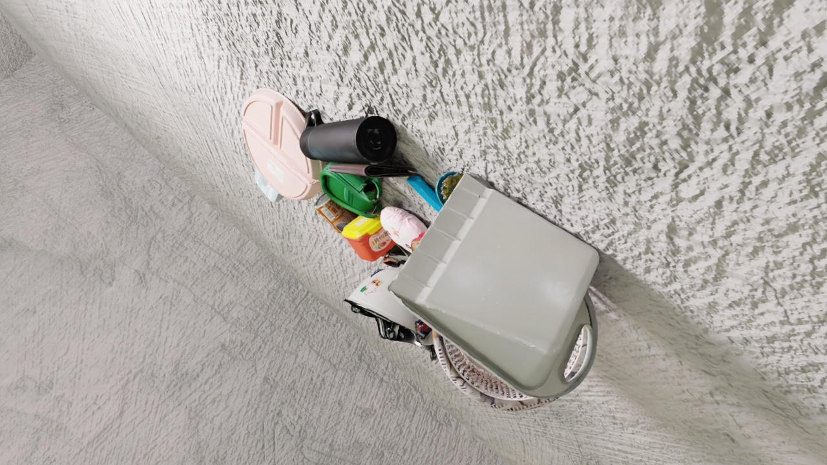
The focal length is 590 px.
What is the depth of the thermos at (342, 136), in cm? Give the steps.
Opposite edges: (299, 139), (397, 139)
Physical size across the line of sight ~ 15.6 cm
Size in the image = 397 - 299 = 98 px
Depth = focal length * physical size / size in the image = 590 * 15.6 / 98 = 93.9 cm
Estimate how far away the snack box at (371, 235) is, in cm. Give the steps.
Opposite edges: (354, 218), (384, 255)
Physical size across the line of sight ~ 9.6 cm
Size in the image = sqrt((384 - 354)**2 + (255 - 218)**2) = 48 px
Depth = focal length * physical size / size in the image = 590 * 9.6 / 48 = 118.0 cm
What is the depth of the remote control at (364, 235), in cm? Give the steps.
Opposite edges: (357, 216), (383, 254)
Physical size across the line of sight ~ 10.1 cm
Size in the image = sqrt((383 - 357)**2 + (254 - 216)**2) = 46 px
Depth = focal length * physical size / size in the image = 590 * 10.1 / 46 = 129.5 cm
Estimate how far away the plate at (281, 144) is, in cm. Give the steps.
Opposite edges: (261, 88), (299, 200)
Physical size across the line of sight ~ 22.7 cm
Size in the image = sqrt((299 - 261)**2 + (200 - 88)**2) = 118 px
Depth = focal length * physical size / size in the image = 590 * 22.7 / 118 = 113.5 cm
